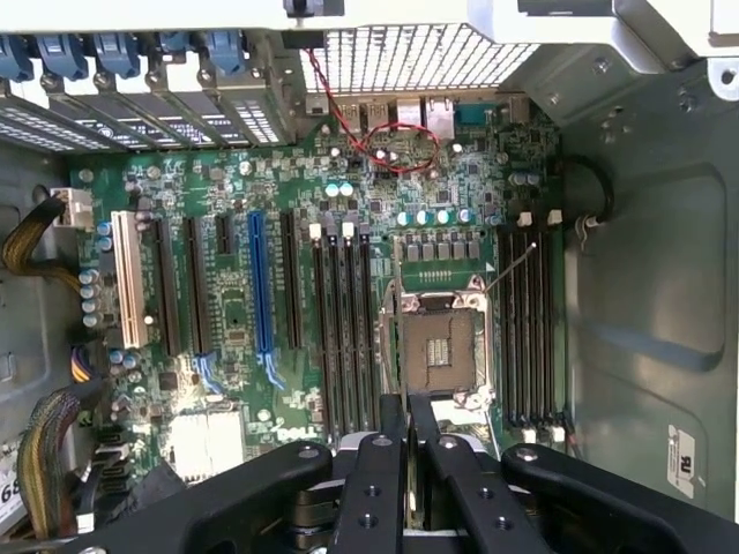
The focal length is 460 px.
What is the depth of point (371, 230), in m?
0.305
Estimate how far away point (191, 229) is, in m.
0.288
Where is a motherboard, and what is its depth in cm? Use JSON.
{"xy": [270, 289], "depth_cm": 30.3}
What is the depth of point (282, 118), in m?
0.245
